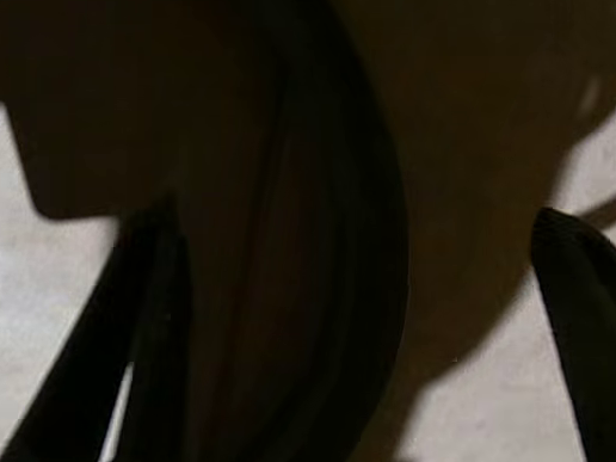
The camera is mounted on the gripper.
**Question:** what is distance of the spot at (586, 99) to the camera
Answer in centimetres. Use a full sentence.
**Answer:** The spot at (586, 99) lies at roughly 17.2 centimeters from the camera.

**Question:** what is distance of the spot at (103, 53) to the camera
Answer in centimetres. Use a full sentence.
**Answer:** The spot at (103, 53) lies at roughly 14.7 centimeters from the camera.

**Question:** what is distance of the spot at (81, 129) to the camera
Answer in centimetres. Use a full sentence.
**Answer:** The spot at (81, 129) lies at roughly 15.5 centimeters from the camera.

